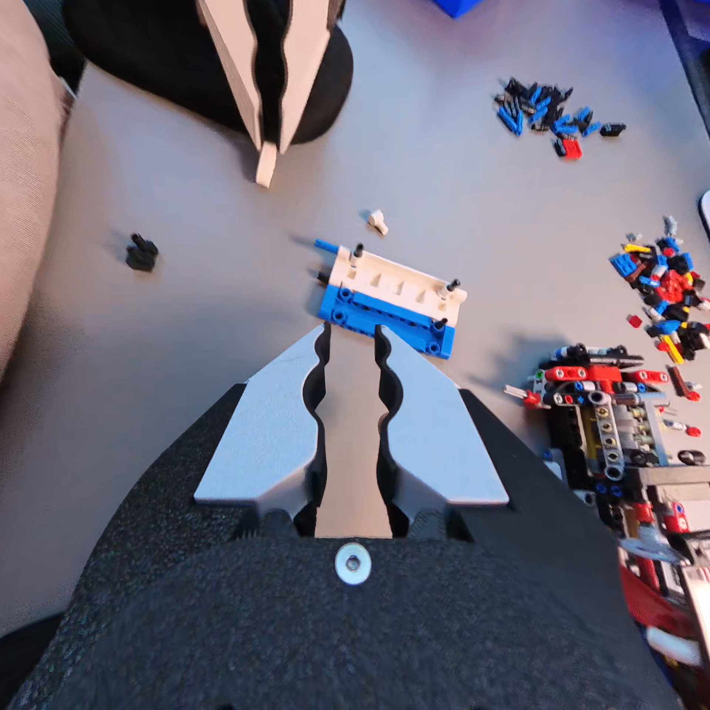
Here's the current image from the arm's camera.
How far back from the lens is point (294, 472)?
2.7 in
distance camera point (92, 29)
7.3 in
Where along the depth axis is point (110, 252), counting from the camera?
6.8 in
